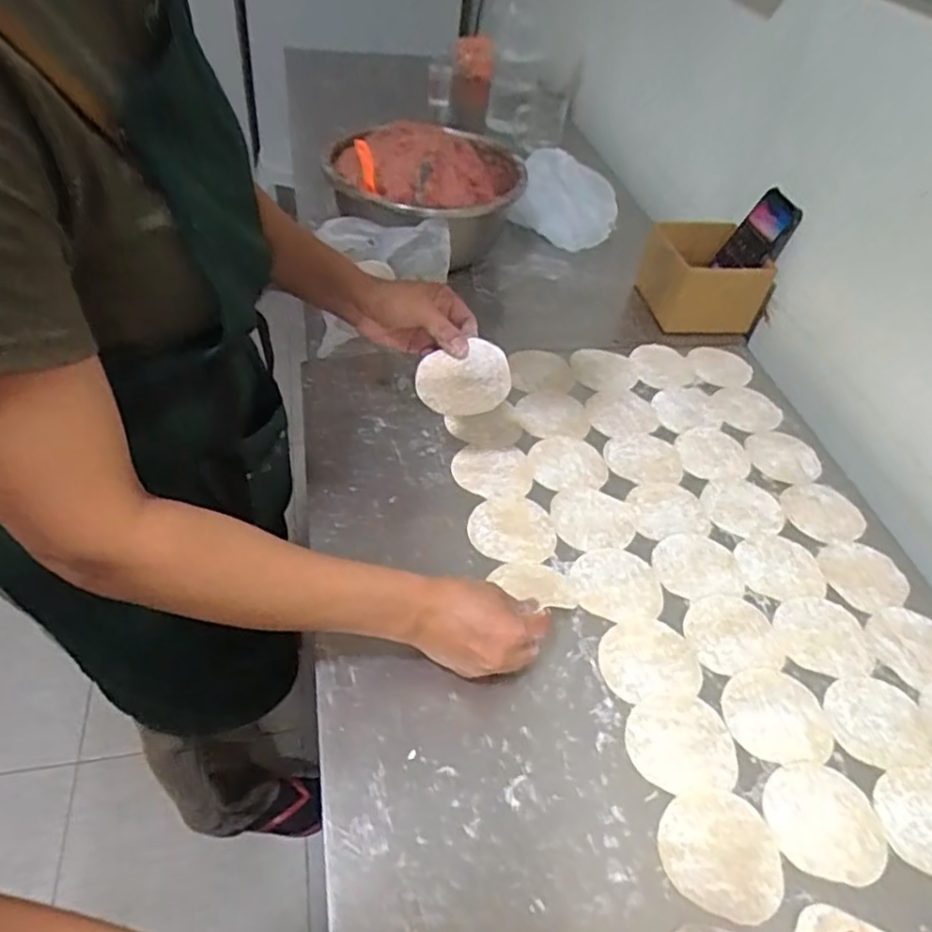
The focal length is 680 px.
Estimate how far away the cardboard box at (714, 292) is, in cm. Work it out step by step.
Opposite edges: (635, 276), (775, 276)
True span ≈ 19.8 cm
Span in the image = 775 - 635 = 140 px
Depth = focal length * true span / span in the image = 680 * 19.8 / 140 = 96.2 cm
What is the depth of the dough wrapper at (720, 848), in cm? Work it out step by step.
Opposite edges: (722, 790), (723, 918)
True span ≈ 9.3 cm
Span in the image = sqrt((723 - 722)^2 + (918 - 790)^2) = 128 px
Depth = focal length * true span / span in the image = 680 * 9.3 / 128 = 49.4 cm
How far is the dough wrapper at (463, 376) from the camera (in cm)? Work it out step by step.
Opposite edges: (414, 378), (511, 378)
True span ≈ 9.1 cm
Span in the image = 511 - 414 = 97 px
Depth = focal length * true span / span in the image = 680 * 9.1 / 97 = 63.8 cm
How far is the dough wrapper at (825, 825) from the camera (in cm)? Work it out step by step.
Opposite edges: (768, 825), (880, 825)
True span ≈ 8.5 cm
Span in the image = 880 - 768 = 112 px
Depth = focal length * true span / span in the image = 680 * 8.5 / 112 = 51.6 cm
